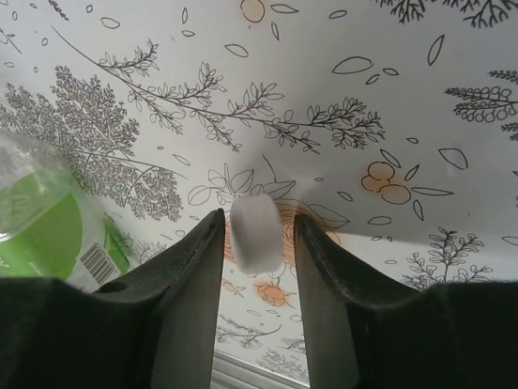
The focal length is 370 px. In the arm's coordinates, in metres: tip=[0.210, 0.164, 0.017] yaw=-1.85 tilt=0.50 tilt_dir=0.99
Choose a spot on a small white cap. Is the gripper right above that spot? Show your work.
Small white cap: pixel (256, 230)
Where the gripper would land: (259, 219)
Error right in the image ≈ 0.001 m
Error up in the image ≈ -0.002 m
Image right, in the arm's axes = (cos(yaw), sin(yaw)) = (cos(-1.85), sin(-1.85)) = (-0.276, -0.961)
Image up, in the arm's axes = (-sin(yaw), cos(yaw)) = (0.961, -0.276)
Move = error right × image right + error up × image up = 0.001 × (-0.276, -0.961) + (-0.002) × (0.961, -0.276) = (-0.002, 0.000) m
Goal = tip + move = (0.210, 0.164) + (-0.002, 0.000) = (0.208, 0.164) m
Length of the move = √((-0.002)² + 0.000²) = 0.002 m
Lined up (within 0.02 m)? 0.002 < 0.02, so yes
